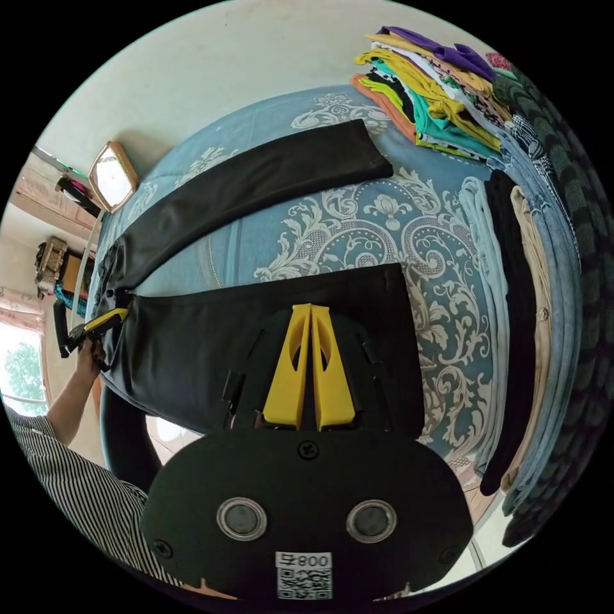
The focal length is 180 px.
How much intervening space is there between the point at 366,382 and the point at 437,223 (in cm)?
20.0

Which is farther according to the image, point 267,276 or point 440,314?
point 267,276

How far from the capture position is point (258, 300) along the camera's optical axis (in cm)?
19.1

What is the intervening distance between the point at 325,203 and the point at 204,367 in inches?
9.93

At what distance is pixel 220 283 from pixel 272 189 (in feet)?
0.493

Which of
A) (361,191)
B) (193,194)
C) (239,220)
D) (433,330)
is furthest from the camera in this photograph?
(193,194)

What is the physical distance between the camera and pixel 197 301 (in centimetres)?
21.7

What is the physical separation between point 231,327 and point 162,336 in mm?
144

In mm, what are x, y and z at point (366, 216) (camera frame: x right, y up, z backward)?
(64, 109, -180)

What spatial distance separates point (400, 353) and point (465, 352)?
0.073 metres

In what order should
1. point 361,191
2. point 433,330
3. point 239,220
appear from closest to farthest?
point 433,330 < point 361,191 < point 239,220

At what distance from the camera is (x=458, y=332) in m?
0.139

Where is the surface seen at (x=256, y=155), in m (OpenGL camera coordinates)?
(-0.096, 0.284, -0.242)

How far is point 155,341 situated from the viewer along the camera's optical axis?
0.225 meters

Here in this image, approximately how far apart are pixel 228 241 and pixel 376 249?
0.631 feet

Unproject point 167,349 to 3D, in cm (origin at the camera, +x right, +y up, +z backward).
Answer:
(-21.5, -5.6, -21.7)

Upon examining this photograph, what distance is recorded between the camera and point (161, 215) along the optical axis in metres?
0.303

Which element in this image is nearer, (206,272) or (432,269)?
(432,269)

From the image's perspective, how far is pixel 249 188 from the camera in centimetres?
23.0

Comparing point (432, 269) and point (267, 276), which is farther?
point (267, 276)

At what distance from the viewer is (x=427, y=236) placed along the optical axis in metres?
0.160

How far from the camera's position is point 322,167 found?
20.2cm

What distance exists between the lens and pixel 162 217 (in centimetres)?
30.1
